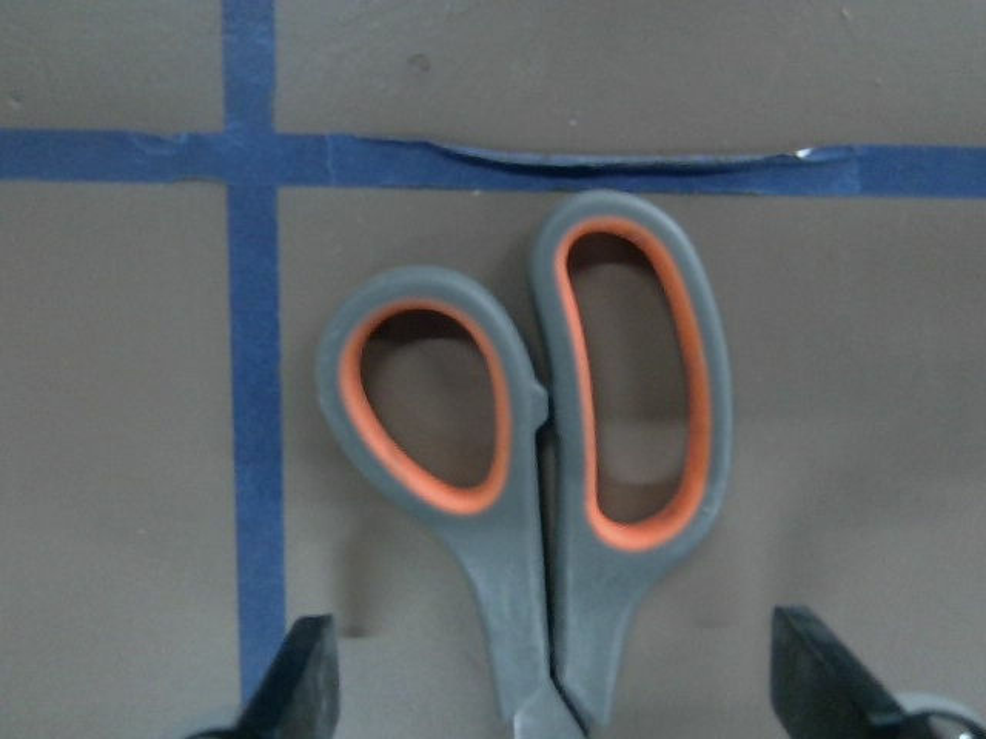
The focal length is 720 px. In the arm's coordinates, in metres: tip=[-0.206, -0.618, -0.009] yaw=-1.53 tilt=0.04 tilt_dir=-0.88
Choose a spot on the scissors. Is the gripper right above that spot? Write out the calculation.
Scissors: at (556, 658)
Going straight down, the gripper lands at: (549, 628)
Error right in the picture ≈ 0.001 m
Error up in the picture ≈ 0.001 m
Picture right, in the arm's axes = (cos(yaw), sin(yaw)) = (cos(-1.53), sin(-1.53)) = (0.041, -0.999)
Picture up, in the arm's axes = (-sin(yaw), cos(yaw)) = (0.999, 0.041)
Move = error right × picture right + error up × picture up = 0.001 × (0.041, -0.999) + 0.001 × (0.999, 0.041) = (0.001, -0.001) m
Goal = tip + move = (-0.206, -0.618) + (0.001, -0.001) = (-0.205, -0.619) m
Length of the move = √(0.001² + (-0.001)²) = 0.001 m
Lined up (within 0.02 m)? 0.001 < 0.02, so yes
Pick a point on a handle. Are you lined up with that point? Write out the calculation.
Handle: at (610, 561)
Going straight down, the gripper lands at: (549, 628)
Error right in the picture ≈ 0.012 m
Error up in the picture ≈ 0.022 m
Picture right, in the arm's axes = (cos(yaw), sin(yaw)) = (cos(-1.53), sin(-1.53)) = (0.041, -0.999)
Picture up, in the arm's axes = (-sin(yaw), cos(yaw)) = (0.999, 0.041)
Move = error right × picture right + error up × picture up = 0.012 × (0.041, -0.999) + 0.022 × (0.999, 0.041) = (0.022, -0.011) m
Goal = tip + move = (-0.206, -0.618) + (0.022, -0.011) = (-0.184, -0.629) m
Length of the move = √(0.022² + (-0.011)²) = 0.025 m
Lined up (within 0.02 m)? 0.025 ≥ 0.02, so no
